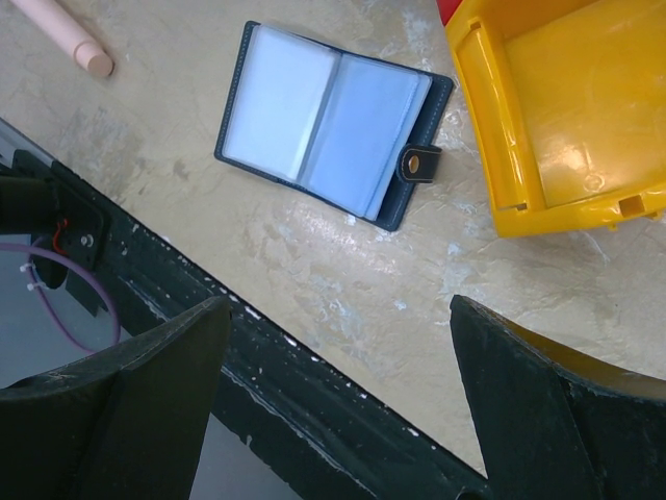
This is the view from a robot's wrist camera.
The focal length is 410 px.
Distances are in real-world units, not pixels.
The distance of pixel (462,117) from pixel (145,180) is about 0.309m.
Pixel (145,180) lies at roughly 0.403m from the camera.
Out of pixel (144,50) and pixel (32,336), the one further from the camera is pixel (32,336).
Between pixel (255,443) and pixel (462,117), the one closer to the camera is pixel (462,117).
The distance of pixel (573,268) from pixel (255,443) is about 0.284m.
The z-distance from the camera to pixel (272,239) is 0.331m.
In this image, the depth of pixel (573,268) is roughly 0.229m.
